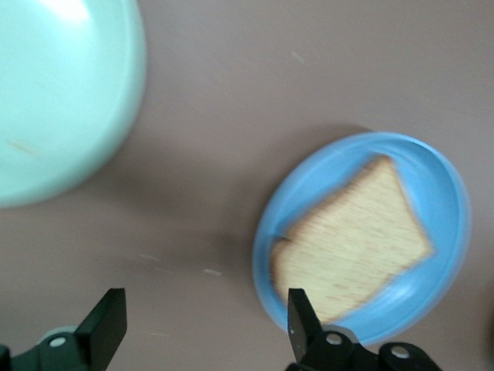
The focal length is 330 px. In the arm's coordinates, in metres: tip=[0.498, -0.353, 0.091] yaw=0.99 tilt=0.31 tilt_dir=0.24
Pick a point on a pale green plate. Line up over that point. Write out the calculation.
Pale green plate: at (40, 80)
Going straight down, the gripper lands at: (185, 220)
Gap right in the image ≈ -0.085 m
Gap up in the image ≈ 0.107 m
Image right, in the arm's axes = (cos(yaw), sin(yaw)) = (cos(0.99), sin(0.99)) = (0.549, 0.836)
Image up, in the arm's axes = (-sin(yaw), cos(yaw)) = (-0.836, 0.549)
Move = gap right × image right + gap up × image up = -0.085 × (0.549, 0.836) + 0.107 × (-0.836, 0.549) = (-0.136, -0.012) m
Target = tip + move = (0.498, -0.353) + (-0.136, -0.012) = (0.362, -0.365) m
Length of the move = √((-0.136)² + (-0.012)²) = 0.137 m
Lined up already (within 0.02 m)? 0.137 ≥ 0.02, so no
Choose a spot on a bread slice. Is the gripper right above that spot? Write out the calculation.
Bread slice: at (350, 239)
Going straight down, the gripper lands at: (185, 220)
Gap right in the image ≈ 0.130 m
Gap up in the image ≈ -0.021 m
Image right, in the arm's axes = (cos(yaw), sin(yaw)) = (cos(0.99), sin(0.99)) = (0.549, 0.836)
Image up, in the arm's axes = (-sin(yaw), cos(yaw)) = (-0.836, 0.549)
Move = gap right × image right + gap up × image up = 0.130 × (0.549, 0.836) + (-0.021) × (-0.836, 0.549) = (0.089, 0.097) m
Target = tip + move = (0.498, -0.353) + (0.089, 0.097) = (0.587, -0.256) m
Length of the move = √(0.089² + 0.097²) = 0.132 m
Lined up (within 0.02 m)? 0.132 ≥ 0.02, so no
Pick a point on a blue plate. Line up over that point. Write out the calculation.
Blue plate: at (451, 223)
Going straight down, the gripper lands at: (185, 220)
Gap right in the image ≈ 0.233 m
Gap up in the image ≈ -0.021 m
Image right, in the arm's axes = (cos(yaw), sin(yaw)) = (cos(0.99), sin(0.99)) = (0.549, 0.836)
Image up, in the arm's axes = (-sin(yaw), cos(yaw)) = (-0.836, 0.549)
Move = gap right × image right + gap up × image up = 0.233 × (0.549, 0.836) + (-0.021) × (-0.836, 0.549) = (0.145, 0.183) m
Target = tip + move = (0.498, -0.353) + (0.145, 0.183) = (0.643, -0.170) m
Length of the move = √(0.145² + 0.183²) = 0.233 m
Lined up already (within 0.02 m)? 0.233 ≥ 0.02, so no
